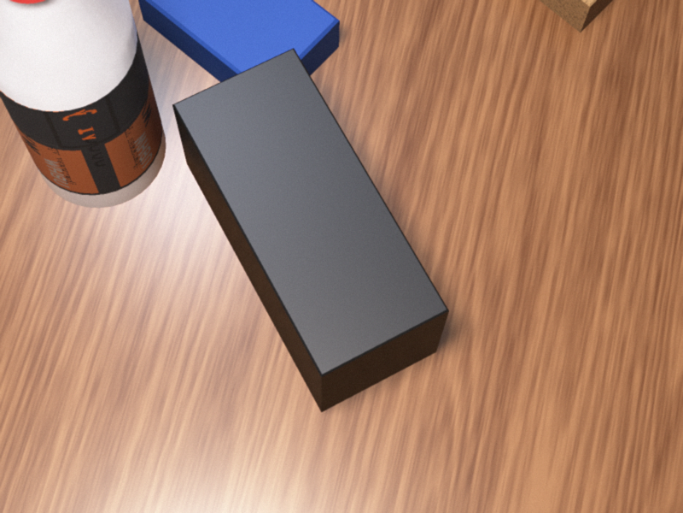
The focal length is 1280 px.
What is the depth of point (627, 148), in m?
0.59
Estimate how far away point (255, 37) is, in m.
0.57
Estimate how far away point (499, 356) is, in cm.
55.2
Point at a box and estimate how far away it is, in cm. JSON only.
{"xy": [310, 229], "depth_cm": 50.5}
